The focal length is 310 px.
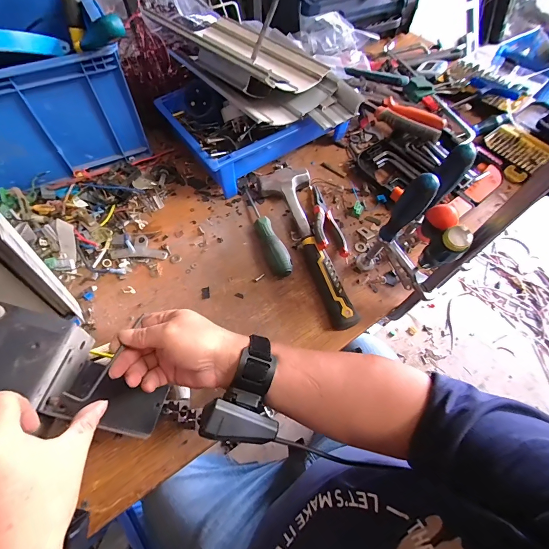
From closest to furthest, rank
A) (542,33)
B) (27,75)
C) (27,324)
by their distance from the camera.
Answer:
1. (27,324)
2. (27,75)
3. (542,33)

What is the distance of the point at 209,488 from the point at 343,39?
0.951 metres

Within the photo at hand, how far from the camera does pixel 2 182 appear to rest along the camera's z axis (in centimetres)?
51.6

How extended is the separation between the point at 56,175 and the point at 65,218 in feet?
0.337

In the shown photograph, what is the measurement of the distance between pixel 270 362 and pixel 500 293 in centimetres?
124.4

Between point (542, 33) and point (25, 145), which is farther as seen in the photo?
point (542, 33)

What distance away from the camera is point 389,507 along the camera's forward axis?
282mm

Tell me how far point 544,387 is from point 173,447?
1.149 meters

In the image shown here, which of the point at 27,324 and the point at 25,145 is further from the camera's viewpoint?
the point at 25,145

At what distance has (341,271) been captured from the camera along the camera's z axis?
0.496m

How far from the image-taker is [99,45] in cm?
43.1

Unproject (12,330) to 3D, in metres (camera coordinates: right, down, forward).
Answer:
(-0.228, 0.049, 0.269)

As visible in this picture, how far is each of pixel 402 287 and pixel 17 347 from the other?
0.461 m

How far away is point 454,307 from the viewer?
3.769 feet

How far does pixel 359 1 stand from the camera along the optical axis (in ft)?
2.453

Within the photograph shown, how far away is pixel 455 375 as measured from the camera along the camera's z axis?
1.039 meters

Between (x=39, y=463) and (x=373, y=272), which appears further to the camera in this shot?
(x=373, y=272)

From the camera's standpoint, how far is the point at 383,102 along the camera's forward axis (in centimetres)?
62.1

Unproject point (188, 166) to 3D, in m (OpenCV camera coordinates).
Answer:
(-0.163, -0.206, 0.591)

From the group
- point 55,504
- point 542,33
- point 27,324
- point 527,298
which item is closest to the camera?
point 55,504

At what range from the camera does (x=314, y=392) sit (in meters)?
0.295

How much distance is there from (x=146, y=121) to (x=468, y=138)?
629 millimetres

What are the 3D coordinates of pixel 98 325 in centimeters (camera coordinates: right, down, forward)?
(-24.9, 7.2, 43.7)
